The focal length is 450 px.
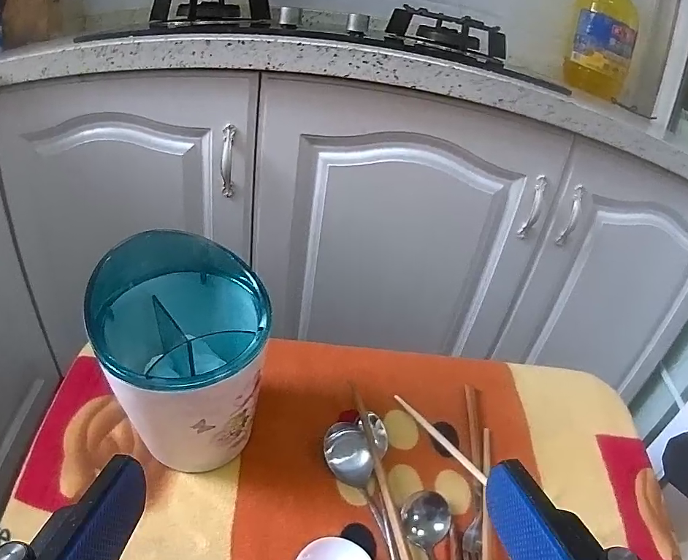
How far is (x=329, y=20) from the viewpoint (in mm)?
982

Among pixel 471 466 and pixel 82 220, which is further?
pixel 82 220

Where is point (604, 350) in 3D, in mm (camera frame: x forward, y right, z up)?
(821, 546, -127)

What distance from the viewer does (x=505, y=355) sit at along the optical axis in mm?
827

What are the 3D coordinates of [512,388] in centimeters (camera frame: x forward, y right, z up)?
(43.0, 17.4, -10.6)

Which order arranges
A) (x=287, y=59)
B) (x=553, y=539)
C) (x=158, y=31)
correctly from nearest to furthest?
(x=553, y=539) → (x=287, y=59) → (x=158, y=31)

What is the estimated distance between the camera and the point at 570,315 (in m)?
0.768

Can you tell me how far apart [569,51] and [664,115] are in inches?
11.84

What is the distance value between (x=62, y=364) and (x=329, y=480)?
0.822m

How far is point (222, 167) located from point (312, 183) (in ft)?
0.422

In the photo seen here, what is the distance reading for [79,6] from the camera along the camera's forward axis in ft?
2.872

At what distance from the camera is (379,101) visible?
56.1 cm

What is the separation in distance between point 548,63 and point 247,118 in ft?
2.831

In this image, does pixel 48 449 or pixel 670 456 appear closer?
pixel 670 456

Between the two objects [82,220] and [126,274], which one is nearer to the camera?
[126,274]

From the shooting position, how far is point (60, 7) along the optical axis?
75.4cm

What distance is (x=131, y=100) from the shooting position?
21.49 inches

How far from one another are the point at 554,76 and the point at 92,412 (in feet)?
4.017

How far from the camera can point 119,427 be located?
325 mm

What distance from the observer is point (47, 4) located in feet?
2.285

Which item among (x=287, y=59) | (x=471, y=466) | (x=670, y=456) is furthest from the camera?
(x=287, y=59)

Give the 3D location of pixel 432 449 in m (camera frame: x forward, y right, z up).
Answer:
(0.357, 0.077, -0.141)

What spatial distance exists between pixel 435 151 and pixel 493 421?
0.376 metres
